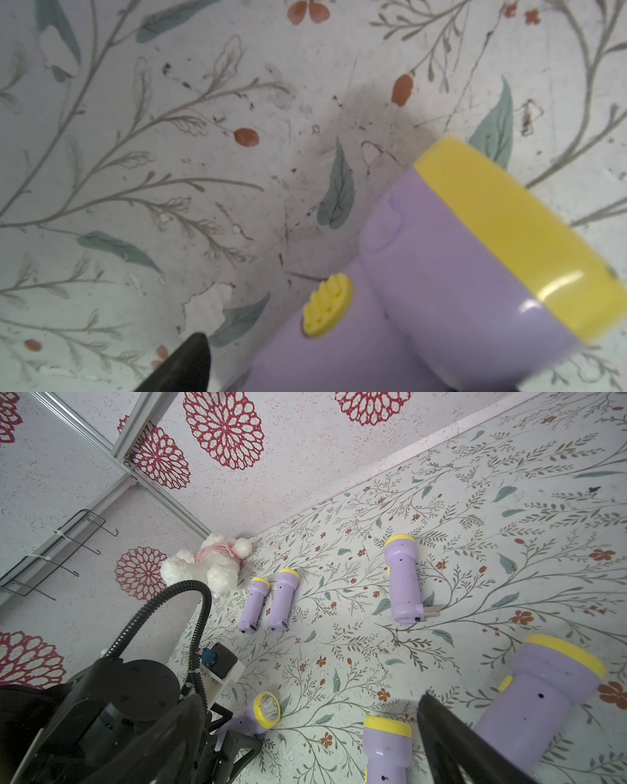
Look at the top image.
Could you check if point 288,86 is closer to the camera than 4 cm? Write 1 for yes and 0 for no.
0
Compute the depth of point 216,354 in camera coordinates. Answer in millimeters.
Approx. 116 mm
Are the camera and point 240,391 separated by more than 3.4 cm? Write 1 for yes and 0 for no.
1
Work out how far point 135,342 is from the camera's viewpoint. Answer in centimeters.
Approx. 12.3 cm
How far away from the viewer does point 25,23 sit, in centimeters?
Approx. 10.2 cm
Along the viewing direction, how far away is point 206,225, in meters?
Approx. 0.106 m
